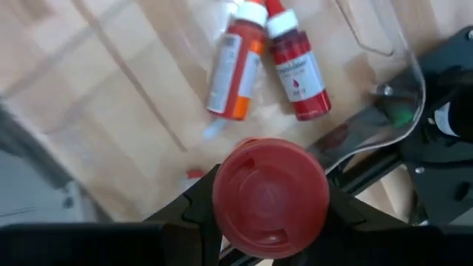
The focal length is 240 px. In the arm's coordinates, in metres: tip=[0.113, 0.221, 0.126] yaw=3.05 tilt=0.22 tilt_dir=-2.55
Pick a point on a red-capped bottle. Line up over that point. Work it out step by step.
Red-capped bottle: pixel (270, 196)
Spot straight below the gripper: (260, 174)
Offset right in the picture: about -0.006 m (as if seen from straight overhead; perspective puts the point's pixel right of the landing spot)
Offset up in the picture: about 0.009 m (as if seen from straight overhead; perspective puts the point's pixel below the landing spot)
Picture right, in the arm's axes = (cos(yaw), sin(yaw)) = (cos(3.05), sin(3.05)) = (-0.996, 0.091)
Picture up, in the arm's axes = (-sin(yaw), cos(yaw)) = (-0.091, -0.996)
Move = offset right * picture right + offset up * picture up = -0.006 * (-0.996, 0.091) + 0.009 * (-0.091, -0.996) = (0.005, -0.010) m
Goal = tip + move = (0.113, 0.221) + (0.005, -0.010) = (0.118, 0.211) m
Distance to move = sqrt(0.005^2 + (-0.010)^2) = 0.011 m
Lined up to begin with (within 0.02 m)? 0.011 < 0.02, so yes
